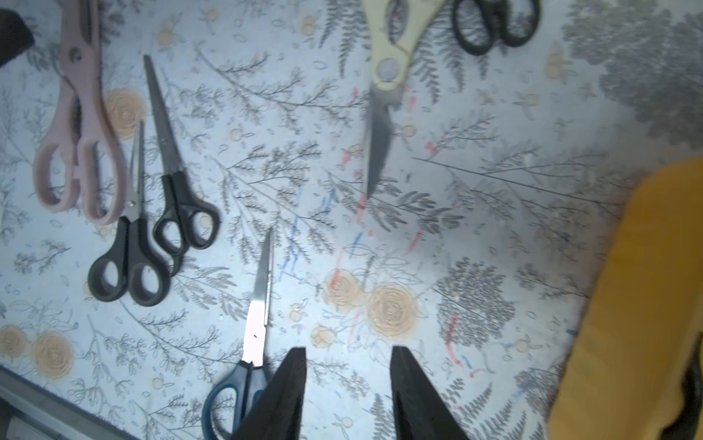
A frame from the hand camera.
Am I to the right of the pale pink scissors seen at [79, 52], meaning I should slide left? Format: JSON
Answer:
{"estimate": true}
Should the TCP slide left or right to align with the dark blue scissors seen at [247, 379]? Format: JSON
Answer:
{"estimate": "left"}
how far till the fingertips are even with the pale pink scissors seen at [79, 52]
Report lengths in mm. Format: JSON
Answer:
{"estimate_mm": 163}
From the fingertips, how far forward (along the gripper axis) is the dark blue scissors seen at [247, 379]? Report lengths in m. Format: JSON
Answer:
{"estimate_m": 0.055}
